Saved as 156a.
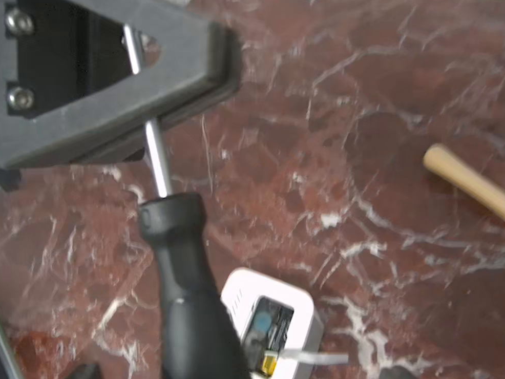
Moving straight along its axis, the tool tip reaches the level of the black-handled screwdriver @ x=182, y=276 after 0.4 inches.
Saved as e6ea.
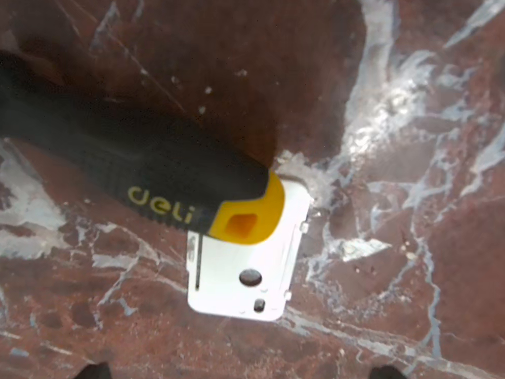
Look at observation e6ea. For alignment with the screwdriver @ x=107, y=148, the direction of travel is left.
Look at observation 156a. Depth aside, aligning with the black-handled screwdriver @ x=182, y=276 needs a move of 0.6 inches to the left and 0.9 inches up.
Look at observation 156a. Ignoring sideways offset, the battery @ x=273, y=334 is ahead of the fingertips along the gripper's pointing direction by 5.8 inches.
